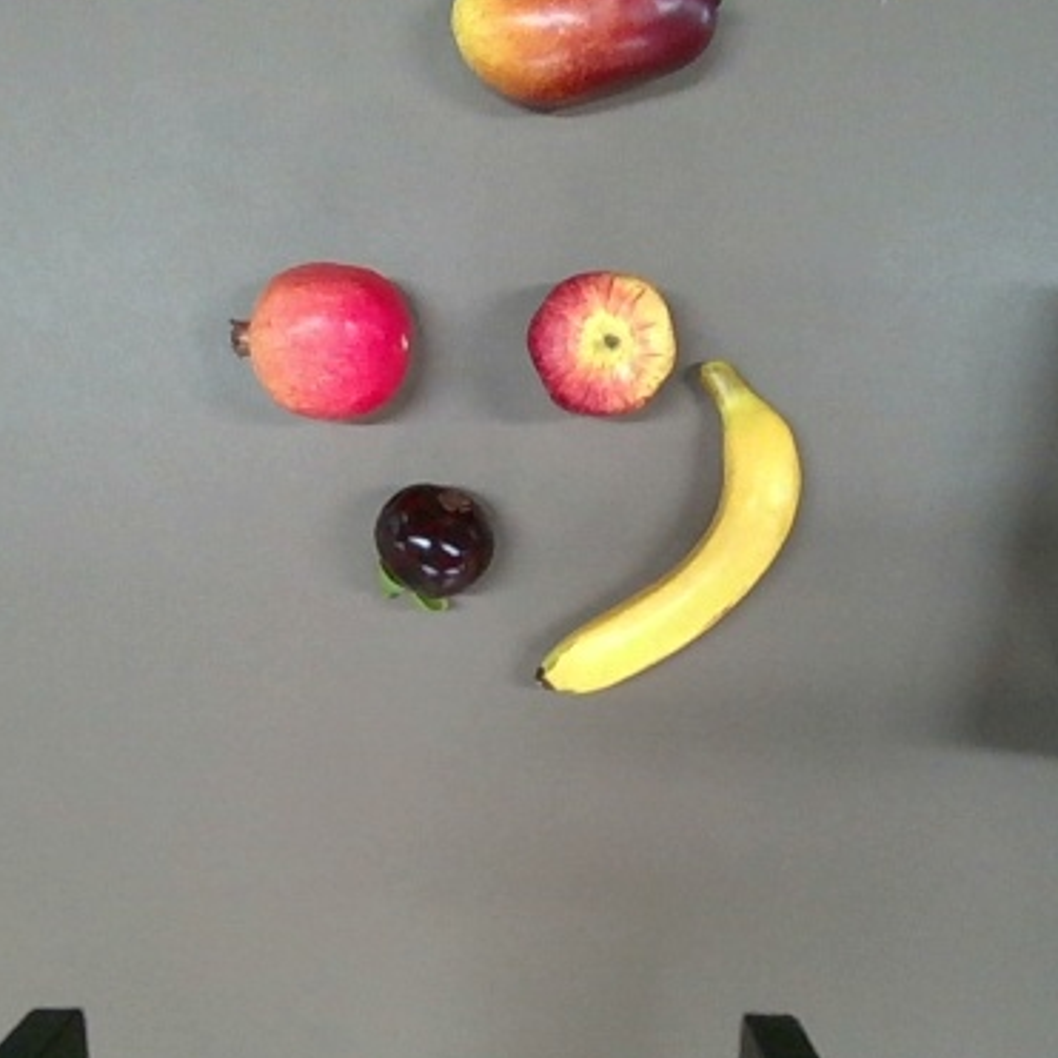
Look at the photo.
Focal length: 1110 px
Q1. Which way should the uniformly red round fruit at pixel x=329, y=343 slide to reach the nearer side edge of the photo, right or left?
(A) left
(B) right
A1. (A) left

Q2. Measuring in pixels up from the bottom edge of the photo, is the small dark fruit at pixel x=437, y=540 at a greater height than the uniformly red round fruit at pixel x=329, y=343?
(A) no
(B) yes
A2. (A) no

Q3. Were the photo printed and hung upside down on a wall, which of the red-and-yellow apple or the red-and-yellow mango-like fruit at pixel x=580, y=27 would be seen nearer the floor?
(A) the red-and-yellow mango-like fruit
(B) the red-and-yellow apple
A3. (A) the red-and-yellow mango-like fruit

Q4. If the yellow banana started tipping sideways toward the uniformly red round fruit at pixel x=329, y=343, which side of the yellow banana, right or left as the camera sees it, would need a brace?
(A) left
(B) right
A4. (A) left

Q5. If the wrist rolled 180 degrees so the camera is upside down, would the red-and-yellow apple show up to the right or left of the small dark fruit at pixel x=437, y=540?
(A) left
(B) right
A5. (A) left

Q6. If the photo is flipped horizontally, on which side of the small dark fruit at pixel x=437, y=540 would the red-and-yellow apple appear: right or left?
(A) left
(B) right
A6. (A) left

